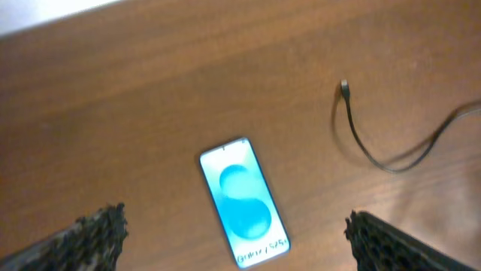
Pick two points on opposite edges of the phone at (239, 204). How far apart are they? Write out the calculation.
Real span ≈ 7.4 cm
Edges: (218, 213), (269, 192)
Apparent span = √((269 − 218)² + (213 − 192)²) = 55 px
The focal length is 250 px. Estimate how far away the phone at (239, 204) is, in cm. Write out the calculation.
Distance from the camera = focal length × real span / apparent span = 250 × 7.4 / 55 = 33.6 cm
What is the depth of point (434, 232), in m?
0.32
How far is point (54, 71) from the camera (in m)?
0.37
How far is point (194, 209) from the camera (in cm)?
33.1
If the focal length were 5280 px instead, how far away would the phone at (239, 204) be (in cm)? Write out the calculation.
Distance from the camera = focal length × real span / apparent span = 5280 × 7.4 / 55 = 710.4 cm
